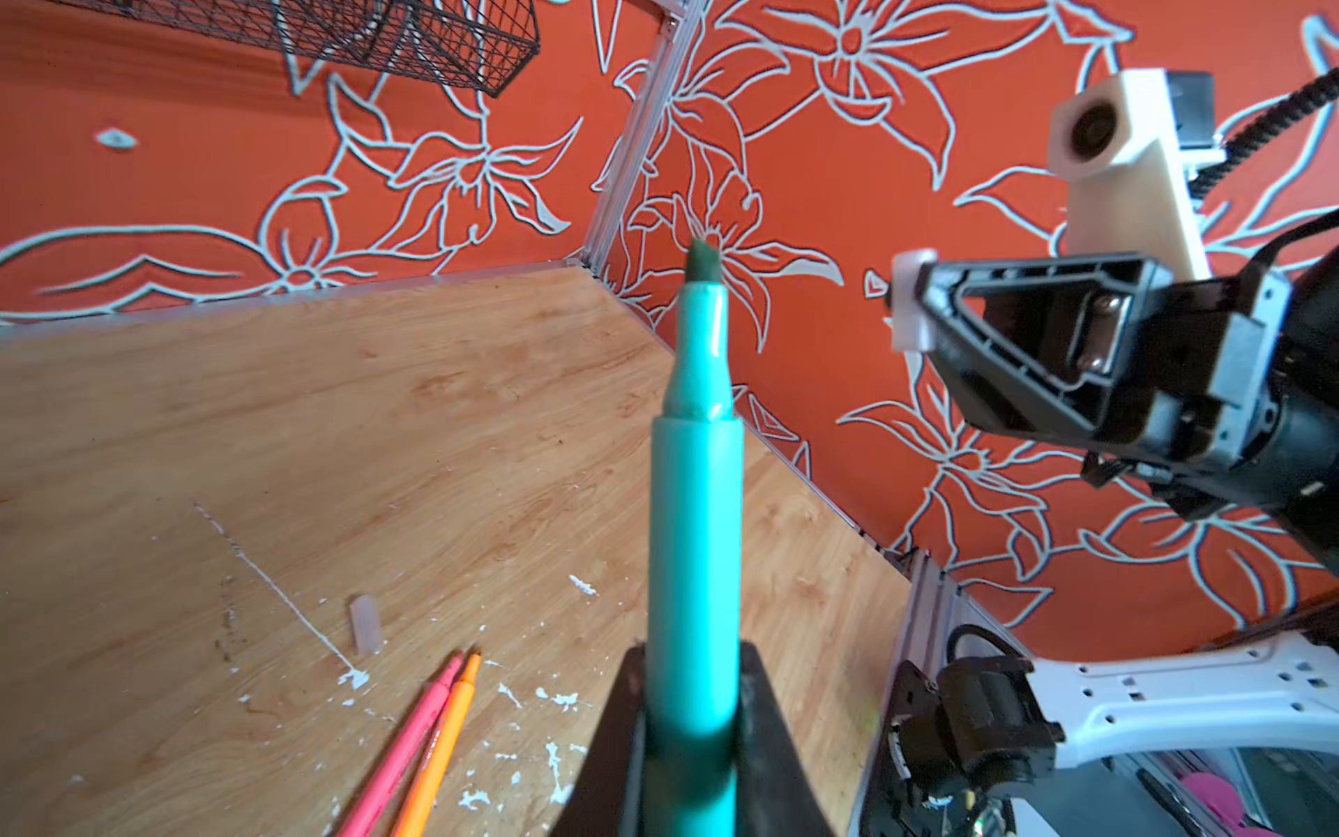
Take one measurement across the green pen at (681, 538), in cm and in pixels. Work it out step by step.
Real size: about 1.4 cm
Opposite edges: (650, 538), (740, 540)
Size in pixels = sqrt((740 - 650)^2 + (540 - 538)^2) = 90 px
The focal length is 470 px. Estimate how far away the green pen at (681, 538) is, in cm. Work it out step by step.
Depth = focal length * real size / size in pixels = 470 * 1.4 / 90 = 7.3 cm
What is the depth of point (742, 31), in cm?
65.2
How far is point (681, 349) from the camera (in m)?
0.072
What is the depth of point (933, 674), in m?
0.564
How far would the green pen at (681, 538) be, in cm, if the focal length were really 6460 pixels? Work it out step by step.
Depth = focal length * real size / size in pixels = 6460 * 1.4 / 90 = 100.5 cm
